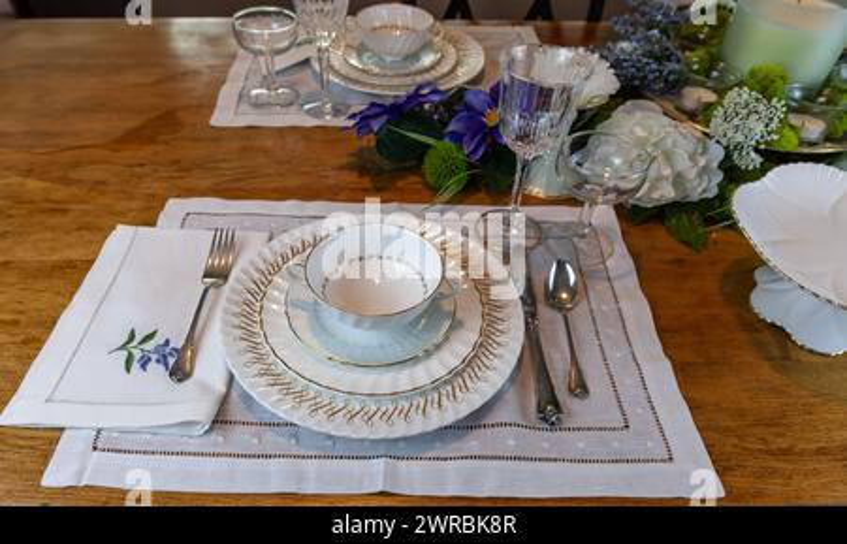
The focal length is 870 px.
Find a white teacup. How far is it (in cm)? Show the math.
Location: (375, 275)
Edge pixels: (302, 272), (456, 287)
Apparent size = √((456 - 302)² + (287 - 272)²) = 155 px
True size ≈ 13.8 cm
Depth = focal length · true size / apparent size = 870 · 13.8 / 155 = 77.5 cm
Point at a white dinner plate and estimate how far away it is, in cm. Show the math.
Location: (351, 384)
Edge pixels: (223, 336), (512, 369)
Apparent size = √((512 - 223)² + (369 - 336)²) = 291 px
True size ≈ 24.1 cm
Depth = focal length · true size / apparent size = 870 · 24.1 / 291 = 72.1 cm
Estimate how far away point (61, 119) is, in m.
1.045
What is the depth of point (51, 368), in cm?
72.7
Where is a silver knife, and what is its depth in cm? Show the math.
Location: (539, 360)
Edge pixels: (527, 256), (550, 424)
Apparent size = √((550 - 527)² + (424 - 256)²) = 170 px
True size ≈ 14.1 cm
Depth = focal length · true size / apparent size = 870 · 14.1 / 170 = 72.2 cm
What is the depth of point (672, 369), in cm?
77.1
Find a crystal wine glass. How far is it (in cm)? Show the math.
Location: (535, 117)
Edge pixels: (509, 234), (550, 46)
Apparent size = √((550 - 509)² + (234 - 46)²) = 192 px
True size ≈ 19.1 cm
Depth = focal length · true size / apparent size = 870 · 19.1 / 192 = 86.5 cm
